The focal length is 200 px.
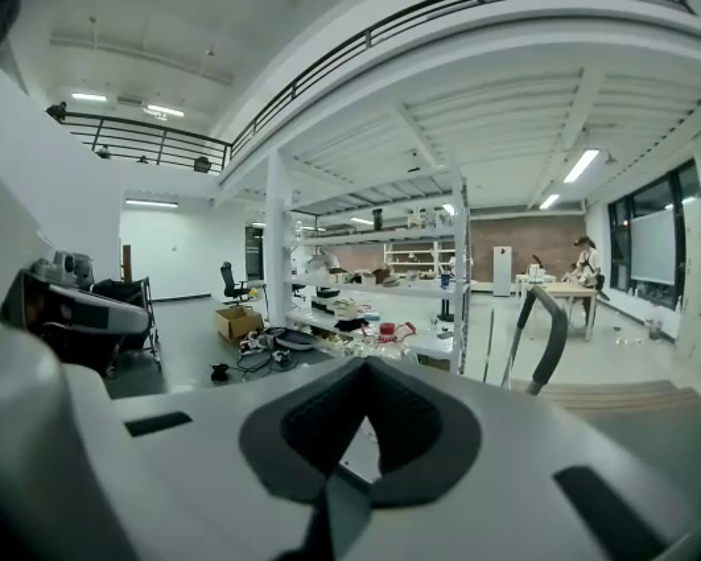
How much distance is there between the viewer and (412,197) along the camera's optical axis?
180.9 centimetres

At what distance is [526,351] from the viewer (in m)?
1.96

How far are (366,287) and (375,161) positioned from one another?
2.45 metres

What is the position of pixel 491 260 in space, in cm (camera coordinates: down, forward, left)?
(-50.1, 479.5, -394.9)

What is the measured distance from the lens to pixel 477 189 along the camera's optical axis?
12.064ft

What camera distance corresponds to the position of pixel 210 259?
4.96 meters

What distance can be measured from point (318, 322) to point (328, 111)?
82.76 inches

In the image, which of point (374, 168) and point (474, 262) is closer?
point (374, 168)

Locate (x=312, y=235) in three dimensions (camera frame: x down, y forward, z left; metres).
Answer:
(-0.549, 2.398, 0.476)

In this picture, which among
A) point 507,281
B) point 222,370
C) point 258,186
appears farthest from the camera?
point 507,281

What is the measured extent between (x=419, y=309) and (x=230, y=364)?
3.81m

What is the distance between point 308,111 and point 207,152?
15.078 feet

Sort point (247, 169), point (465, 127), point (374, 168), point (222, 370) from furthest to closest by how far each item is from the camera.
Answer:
point (374, 168) > point (247, 169) > point (465, 127) > point (222, 370)

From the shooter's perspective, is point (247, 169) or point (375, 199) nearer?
point (375, 199)

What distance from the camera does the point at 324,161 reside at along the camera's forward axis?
2.99 m

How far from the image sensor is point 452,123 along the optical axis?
1.78 m

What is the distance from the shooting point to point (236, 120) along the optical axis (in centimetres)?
422.2

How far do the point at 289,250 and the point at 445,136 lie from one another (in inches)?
99.43

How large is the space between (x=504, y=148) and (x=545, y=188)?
1915 mm

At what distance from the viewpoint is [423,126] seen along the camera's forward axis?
6.287 feet

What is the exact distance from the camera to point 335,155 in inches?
108.76

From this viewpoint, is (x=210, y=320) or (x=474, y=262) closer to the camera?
(x=210, y=320)

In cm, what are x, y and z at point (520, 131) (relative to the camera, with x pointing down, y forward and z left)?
(-183.9, 157.5, -211.6)
